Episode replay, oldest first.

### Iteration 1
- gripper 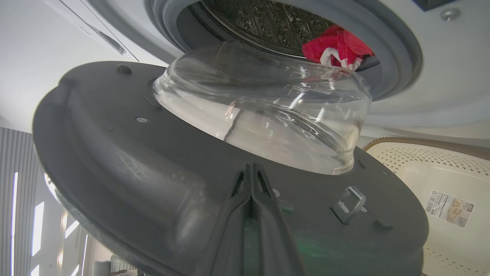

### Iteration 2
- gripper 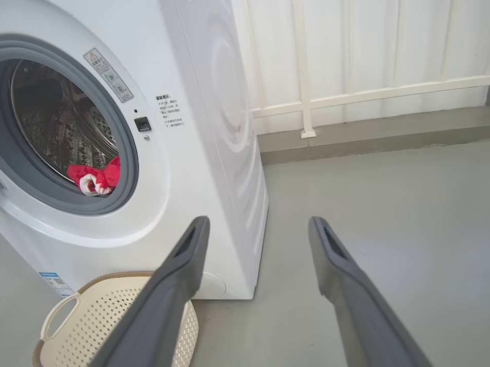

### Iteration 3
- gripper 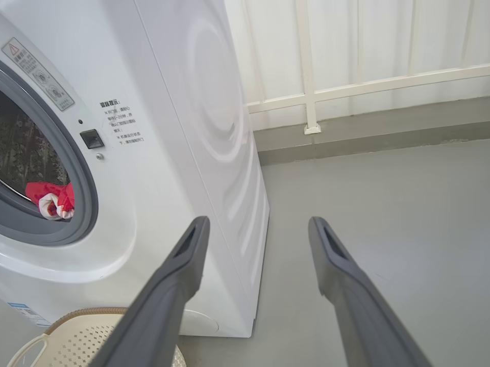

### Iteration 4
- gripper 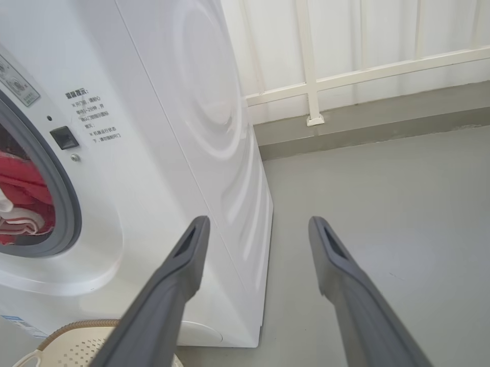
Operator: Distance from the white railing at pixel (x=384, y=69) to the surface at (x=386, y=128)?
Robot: around 251 mm
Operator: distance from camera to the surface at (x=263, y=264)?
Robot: around 586 mm
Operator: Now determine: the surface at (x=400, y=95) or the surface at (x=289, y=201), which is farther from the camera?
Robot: the surface at (x=400, y=95)
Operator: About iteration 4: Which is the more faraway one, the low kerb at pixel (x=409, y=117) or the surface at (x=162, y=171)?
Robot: the low kerb at pixel (x=409, y=117)
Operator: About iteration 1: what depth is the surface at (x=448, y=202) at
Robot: around 397 mm
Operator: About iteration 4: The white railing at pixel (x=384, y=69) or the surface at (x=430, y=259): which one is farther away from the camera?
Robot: the white railing at pixel (x=384, y=69)
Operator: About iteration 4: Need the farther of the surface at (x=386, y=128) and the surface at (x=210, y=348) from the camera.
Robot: the surface at (x=386, y=128)
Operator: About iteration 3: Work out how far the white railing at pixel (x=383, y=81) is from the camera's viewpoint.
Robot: around 1087 mm
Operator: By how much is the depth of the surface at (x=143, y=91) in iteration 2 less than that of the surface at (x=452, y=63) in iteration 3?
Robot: 634 mm
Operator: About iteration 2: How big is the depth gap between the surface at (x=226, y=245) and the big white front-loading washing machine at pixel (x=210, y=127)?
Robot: around 72 mm
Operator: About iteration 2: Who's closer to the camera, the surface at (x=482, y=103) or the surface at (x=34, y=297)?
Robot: the surface at (x=34, y=297)
